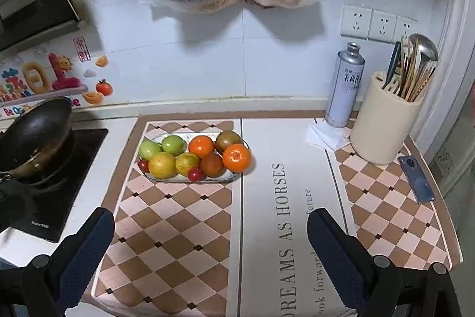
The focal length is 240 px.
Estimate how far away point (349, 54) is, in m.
0.502
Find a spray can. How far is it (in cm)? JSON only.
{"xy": [350, 63], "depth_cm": 49.6}
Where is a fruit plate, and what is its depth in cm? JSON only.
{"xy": [227, 176], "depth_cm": 53.7}
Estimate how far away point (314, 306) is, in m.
0.321
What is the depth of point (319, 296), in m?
0.332
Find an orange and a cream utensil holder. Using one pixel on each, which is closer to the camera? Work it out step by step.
Orange: pixel (236, 157), depth ≈ 50.0 cm
Cream utensil holder: pixel (385, 119), depth ≈ 43.9 cm
Comparison: 43.9 < 50.0
Answer: cream utensil holder
